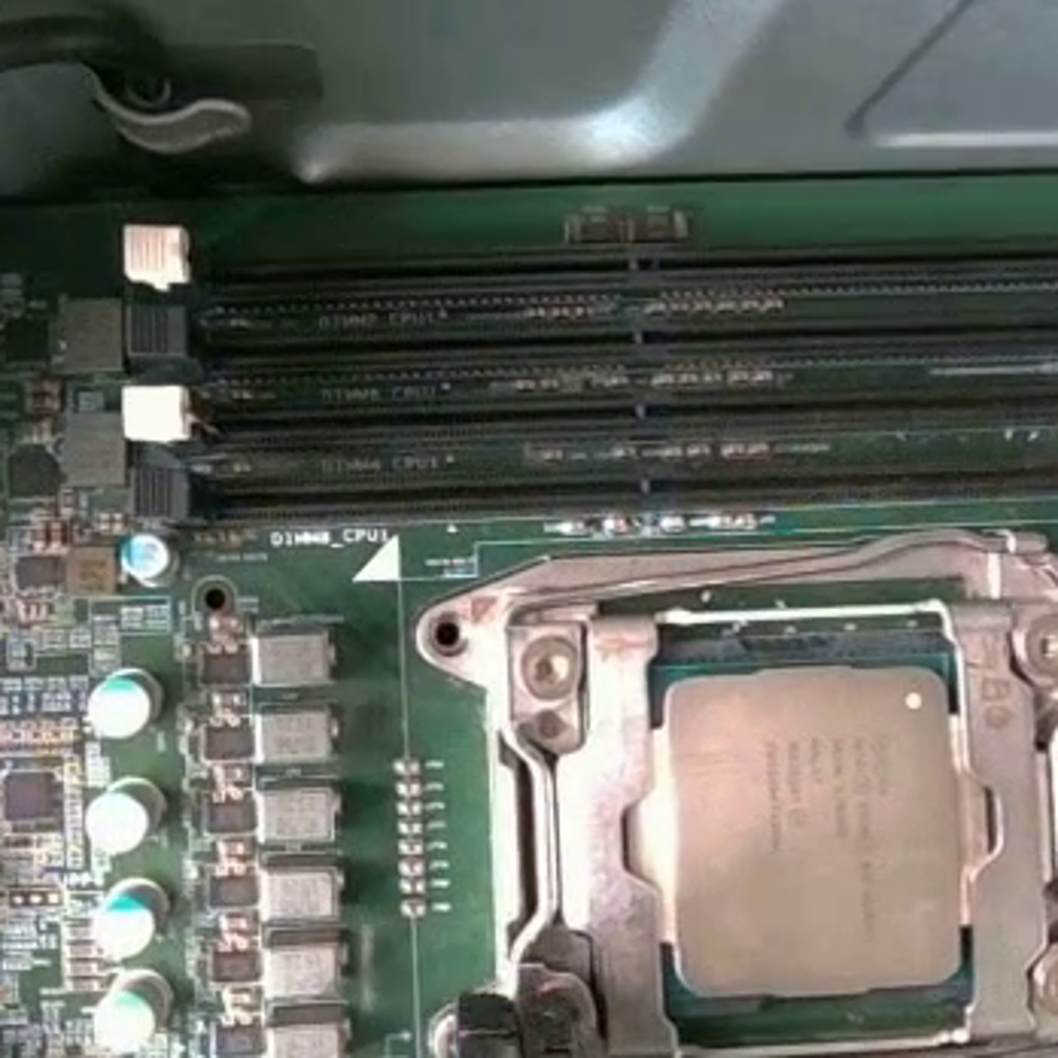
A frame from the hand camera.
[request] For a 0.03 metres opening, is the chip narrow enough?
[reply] No.
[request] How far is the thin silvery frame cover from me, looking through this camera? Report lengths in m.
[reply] 0.162 metres.
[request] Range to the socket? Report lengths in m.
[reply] 0.160 metres.
